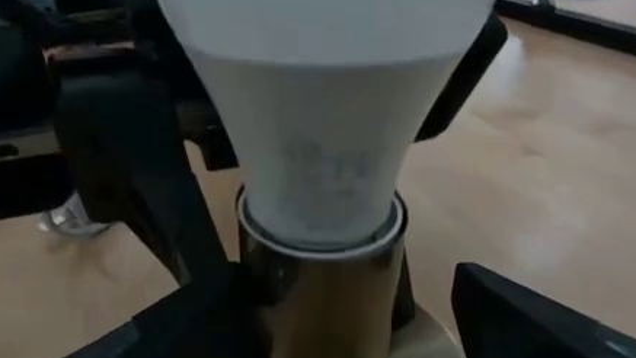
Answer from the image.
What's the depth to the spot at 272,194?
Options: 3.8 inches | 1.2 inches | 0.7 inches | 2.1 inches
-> 3.8 inches
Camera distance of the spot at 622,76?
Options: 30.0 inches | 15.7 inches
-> 15.7 inches
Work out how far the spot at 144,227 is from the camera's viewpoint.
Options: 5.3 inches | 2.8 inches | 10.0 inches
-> 5.3 inches
